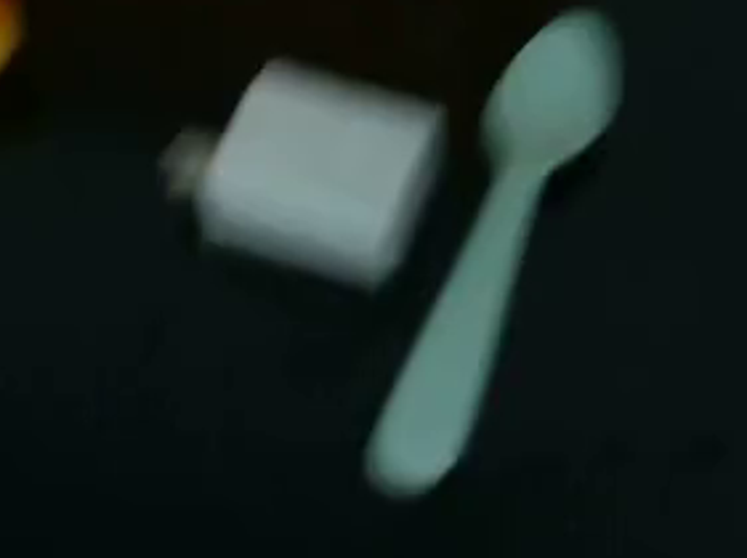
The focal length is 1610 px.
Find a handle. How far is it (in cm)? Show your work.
Location: (431, 413)
Edges: (430, 319), (495, 347)
Span in pixels = √((495 - 430)² + (347 - 319)²) = 71 px
Physical span ≈ 2.0 cm
Distance from the camera = focal length × physical span / span in pixels = 1610 × 2.0 / 71 = 45.4 cm
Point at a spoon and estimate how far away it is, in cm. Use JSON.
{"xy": [559, 89], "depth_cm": 49.2}
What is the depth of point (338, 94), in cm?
44.9
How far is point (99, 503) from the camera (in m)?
0.412
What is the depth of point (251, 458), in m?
0.422
